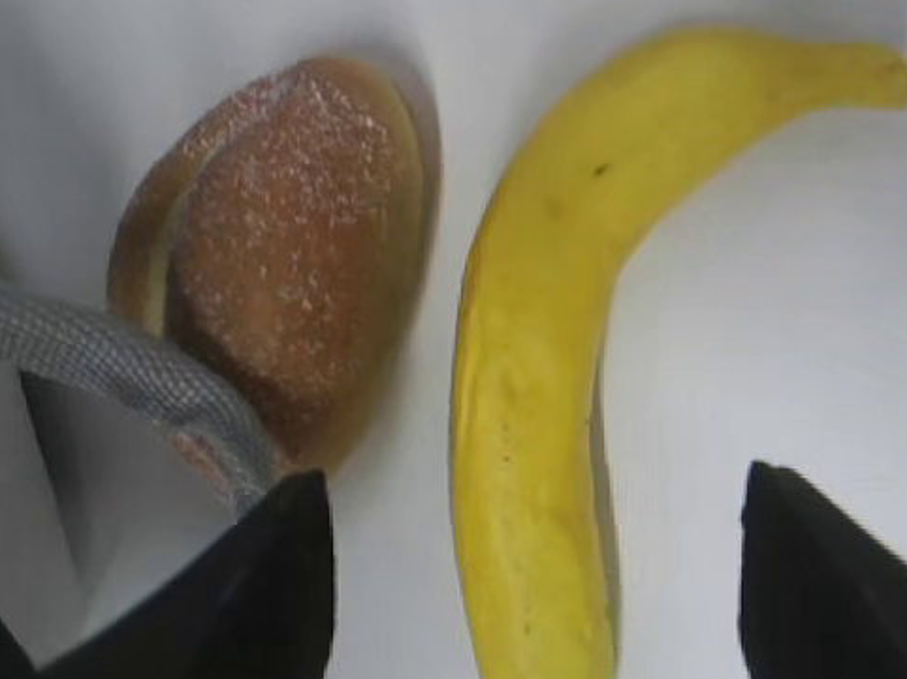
> Splitting the photo down the middle, which half would be wrong to throw away if the banana is needed, right or left?
Right.
> Pushing it toward the image centre, which direction does the banana go: right or left?
Left.
